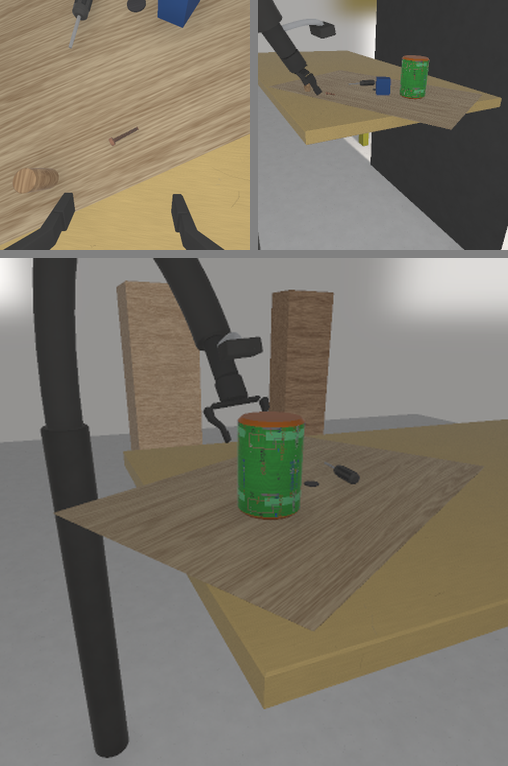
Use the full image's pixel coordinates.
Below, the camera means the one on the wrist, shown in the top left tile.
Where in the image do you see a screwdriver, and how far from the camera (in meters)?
[81, 14], 0.192 meters

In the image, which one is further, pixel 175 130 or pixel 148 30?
pixel 148 30

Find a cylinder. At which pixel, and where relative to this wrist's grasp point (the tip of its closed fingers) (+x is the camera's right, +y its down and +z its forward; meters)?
(34, 179), offset (-0.063, -0.015, 0.008)

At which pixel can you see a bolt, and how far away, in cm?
(122, 136), 15.9 cm

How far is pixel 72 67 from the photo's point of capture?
0.191 meters

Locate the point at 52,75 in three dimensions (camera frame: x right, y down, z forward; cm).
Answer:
(-7.5, -5.1, 19.2)

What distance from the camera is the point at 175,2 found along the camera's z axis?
160 millimetres

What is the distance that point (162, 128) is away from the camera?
0.522 feet

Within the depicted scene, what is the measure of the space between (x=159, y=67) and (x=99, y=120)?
0.079 metres

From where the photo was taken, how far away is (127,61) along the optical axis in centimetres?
18.2

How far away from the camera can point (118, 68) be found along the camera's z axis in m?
0.182

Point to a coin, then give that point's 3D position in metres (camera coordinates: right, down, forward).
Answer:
(136, 5), at (0.013, -0.131, 0.195)

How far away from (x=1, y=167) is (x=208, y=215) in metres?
0.189

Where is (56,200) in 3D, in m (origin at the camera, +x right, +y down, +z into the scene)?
(-0.059, 0.066, 0.160)

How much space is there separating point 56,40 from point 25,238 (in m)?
0.188

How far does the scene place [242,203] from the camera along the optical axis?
0.441ft

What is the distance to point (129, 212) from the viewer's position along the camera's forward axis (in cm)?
14.8

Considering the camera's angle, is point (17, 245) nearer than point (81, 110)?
Yes

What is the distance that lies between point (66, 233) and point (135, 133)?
102 millimetres

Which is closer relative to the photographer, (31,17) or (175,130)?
(175,130)

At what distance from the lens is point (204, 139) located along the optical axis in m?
0.151
